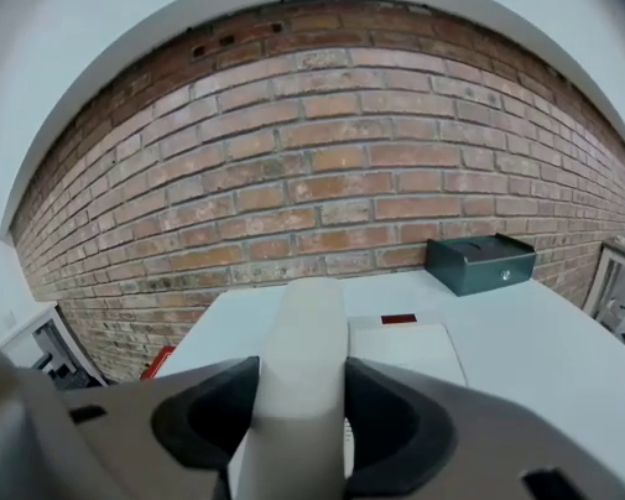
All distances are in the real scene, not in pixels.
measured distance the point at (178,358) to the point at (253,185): 0.384 metres
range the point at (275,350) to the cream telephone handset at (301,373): 0.019 metres
